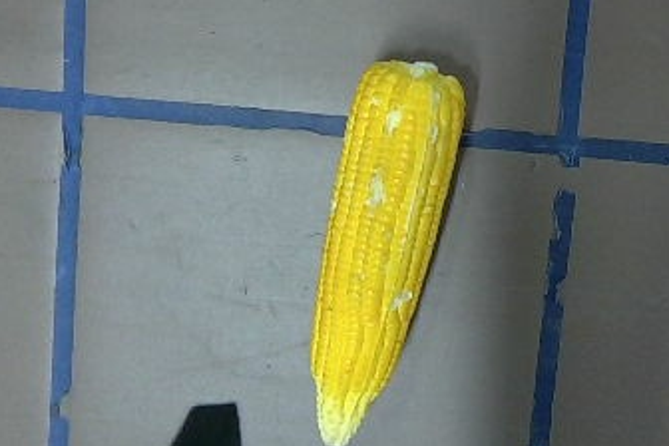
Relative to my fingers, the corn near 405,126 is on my left.
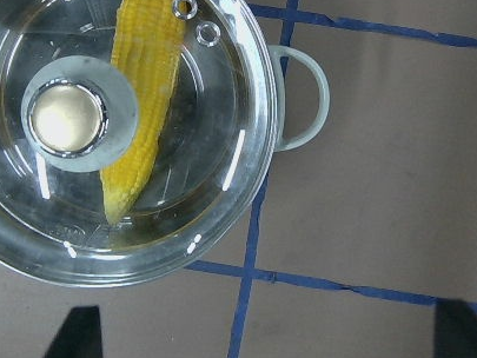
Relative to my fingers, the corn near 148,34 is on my left.
